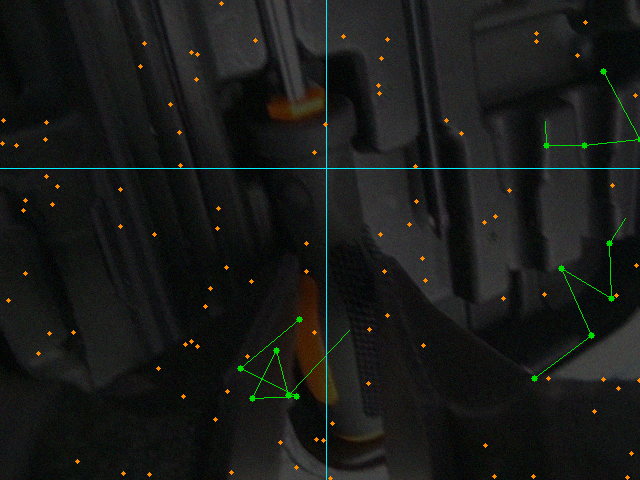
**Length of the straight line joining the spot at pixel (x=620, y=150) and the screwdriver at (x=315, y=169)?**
That's roughly 10.7 cm.

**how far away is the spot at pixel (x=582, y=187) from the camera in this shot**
18.4 cm, roughly.

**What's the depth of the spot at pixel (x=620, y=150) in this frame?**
Roughly 18.5 cm.

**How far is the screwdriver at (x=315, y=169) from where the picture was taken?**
Estimated at 13.7 cm.

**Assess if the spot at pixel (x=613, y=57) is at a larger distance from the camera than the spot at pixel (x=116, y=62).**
Yes

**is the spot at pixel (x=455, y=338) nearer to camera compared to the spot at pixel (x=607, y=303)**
Yes

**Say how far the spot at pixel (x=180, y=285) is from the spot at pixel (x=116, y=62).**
approx 4.9 cm

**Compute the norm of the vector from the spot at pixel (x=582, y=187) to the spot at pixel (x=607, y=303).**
Estimated: 4.9 cm.

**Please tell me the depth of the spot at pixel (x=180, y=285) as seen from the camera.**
The depth is 13.6 cm.

